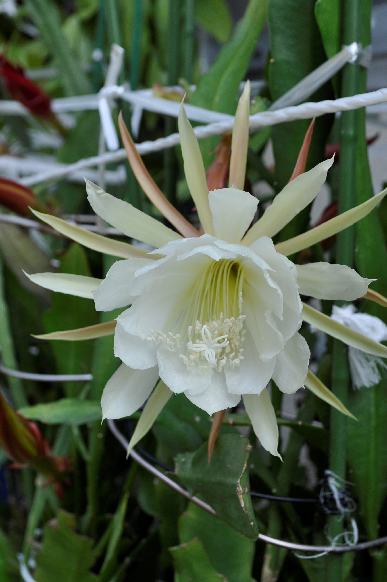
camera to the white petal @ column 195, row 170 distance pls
Around 28.1 cm.

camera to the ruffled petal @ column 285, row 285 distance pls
Around 25.9 cm.

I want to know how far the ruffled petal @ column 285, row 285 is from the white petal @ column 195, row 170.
About 7.4 cm.

